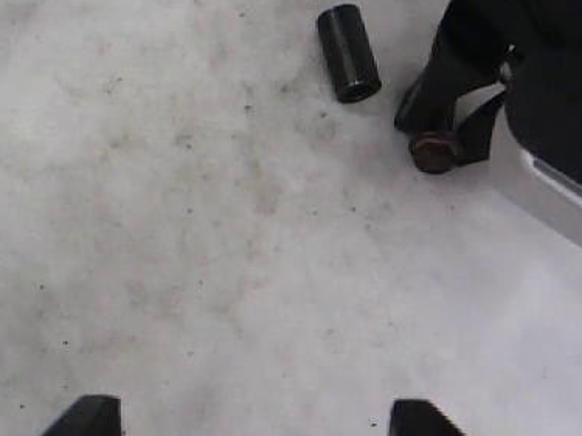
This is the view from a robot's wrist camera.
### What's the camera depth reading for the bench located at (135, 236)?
25.8 cm

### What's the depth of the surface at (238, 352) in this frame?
25.7 cm

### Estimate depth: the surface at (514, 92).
17.2 cm

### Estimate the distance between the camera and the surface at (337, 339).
27.0 cm

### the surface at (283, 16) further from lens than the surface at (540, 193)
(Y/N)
Y

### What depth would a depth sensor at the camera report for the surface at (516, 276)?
30.2 cm

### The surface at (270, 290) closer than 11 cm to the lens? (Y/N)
N

